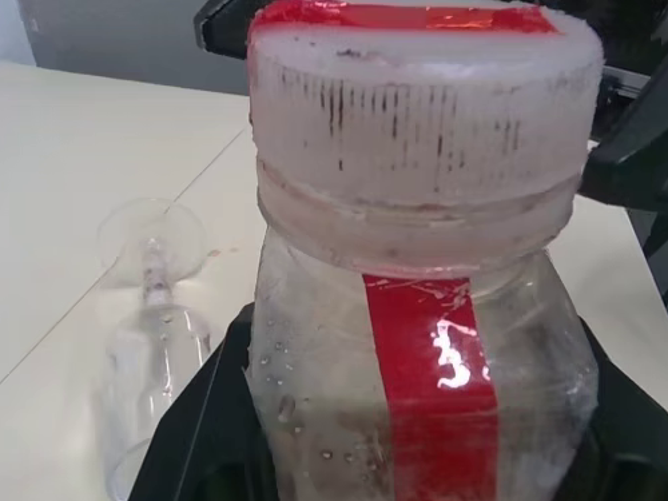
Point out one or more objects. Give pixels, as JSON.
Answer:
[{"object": "wine glass", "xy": [150, 337]}]

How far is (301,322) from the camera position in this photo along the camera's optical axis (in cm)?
6.2

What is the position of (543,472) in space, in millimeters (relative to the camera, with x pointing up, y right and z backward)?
(-26, 24, -60)

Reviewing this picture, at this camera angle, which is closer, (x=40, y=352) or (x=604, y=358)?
(x=604, y=358)

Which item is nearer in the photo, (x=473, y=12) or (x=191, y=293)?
(x=473, y=12)

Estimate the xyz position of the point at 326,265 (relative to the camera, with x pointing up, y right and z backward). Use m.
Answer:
(-0.002, -0.001, -0.061)

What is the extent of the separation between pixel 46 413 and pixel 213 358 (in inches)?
9.84

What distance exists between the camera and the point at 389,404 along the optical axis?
0.055m

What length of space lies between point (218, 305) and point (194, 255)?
0.180 feet

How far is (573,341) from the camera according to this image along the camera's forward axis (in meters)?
0.061

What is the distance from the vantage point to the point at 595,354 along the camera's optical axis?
0.214 feet

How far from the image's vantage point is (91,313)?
1.087 feet

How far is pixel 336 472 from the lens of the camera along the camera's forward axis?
0.060 meters

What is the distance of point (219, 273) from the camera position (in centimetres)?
36.3

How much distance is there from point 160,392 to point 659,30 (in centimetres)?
26.9

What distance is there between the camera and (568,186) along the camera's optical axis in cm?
5.6

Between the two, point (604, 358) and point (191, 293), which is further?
point (191, 293)

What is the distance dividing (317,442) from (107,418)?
9.85 inches
